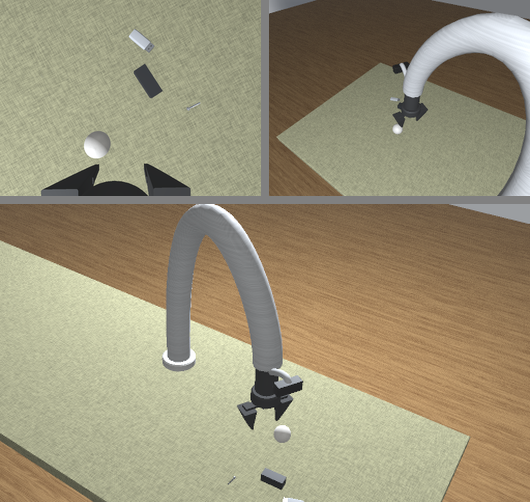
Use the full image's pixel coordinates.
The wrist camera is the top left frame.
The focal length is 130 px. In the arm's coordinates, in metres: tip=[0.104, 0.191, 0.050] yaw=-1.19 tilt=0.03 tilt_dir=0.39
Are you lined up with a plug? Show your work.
Plug: at (141, 40)
Going straight down, the gripper lands at: (123, 150)
Gap right in the picture ≈ 0.032 m
Gap up in the picture ≈ 0.181 m
Picture right, in the arm's axes = (cos(yaw), sin(yaw)) = (cos(-1.19), sin(-1.19)) = (0.372, -0.928)
Picture up, in the arm's axes = (-sin(yaw), cos(yaw)) = (0.928, 0.372)
Move = gap right × picture right + gap up × picture up = 0.032 × (0.372, -0.928) + 0.181 × (0.928, 0.372) = (0.180, 0.038) m
Target = tip + move = (0.104, 0.191) + (0.180, 0.038) = (0.284, 0.229) m
Distance to move = √(0.180² + 0.038²) = 0.184 m
Lined up (within 0.02 m)? 0.184 ≥ 0.02, so no
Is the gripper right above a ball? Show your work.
Ball: at (97, 144)
Going straight down, the gripper lands at: (123, 150)
Gap right in the picture ≈ -0.035 m
Gap up in the picture ≈ 0.025 m
Picture right, in the arm's axes = (cos(yaw), sin(yaw)) = (cos(-1.19), sin(-1.19)) = (0.372, -0.928)
Picture up, in the arm's axes = (-sin(yaw), cos(yaw)) = (0.928, 0.372)
Move = gap right × picture right + gap up × picture up = -0.035 × (0.372, -0.928) + 0.025 × (0.928, 0.372) = (0.010, 0.042) m
Target = tip + move = (0.104, 0.191) + (0.010, 0.042) = (0.114, 0.233) m
Distance to move = √(0.010² + 0.042²) = 0.043 m
Lined up (within 0.02 m)? 0.043 ≥ 0.02, so no
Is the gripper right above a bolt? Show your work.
Bolt: at (192, 106)
Going straight down, the gripper lands at: (123, 150)
Gap right in the picture ≈ 0.116 m
Gap up in the picture ≈ 0.073 m
Picture right, in the arm's axes = (cos(yaw), sin(yaw)) = (cos(-1.19), sin(-1.19)) = (0.372, -0.928)
Picture up, in the arm's axes = (-sin(yaw), cos(yaw)) = (0.928, 0.372)
Move = gap right × picture right + gap up × picture up = 0.116 × (0.372, -0.928) + 0.073 × (0.928, 0.372) = (0.111, -0.080) m
Target = tip + move = (0.104, 0.191) + (0.111, -0.080) = (0.215, 0.111) m
Distance to move = √(0.111² + (-0.080)²) = 0.137 m
Lined up (within 0.02 m)? 0.137 ≥ 0.02, so no
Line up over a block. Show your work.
Block: at (147, 81)
Going straight down, the gripper lands at: (123, 150)
Gap right in the picture ≈ 0.039 m
Gap up in the picture ≈ 0.114 m
Picture right, in the arm's axes = (cos(yaw), sin(yaw)) = (cos(-1.19), sin(-1.19)) = (0.372, -0.928)
Picture up, in the arm's axes = (-sin(yaw), cos(yaw)) = (0.928, 0.372)
Move = gap right × picture right + gap up × picture up = 0.039 × (0.372, -0.928) + 0.114 × (0.928, 0.372) = (0.120, 0.006) m
Target = tip + move = (0.104, 0.191) + (0.120, 0.006) = (0.224, 0.197) m
Distance to move = √(0.120² + 0.006²) = 0.120 m
Lined up before moving (within 0.02 m)? 0.120 ≥ 0.02, so no
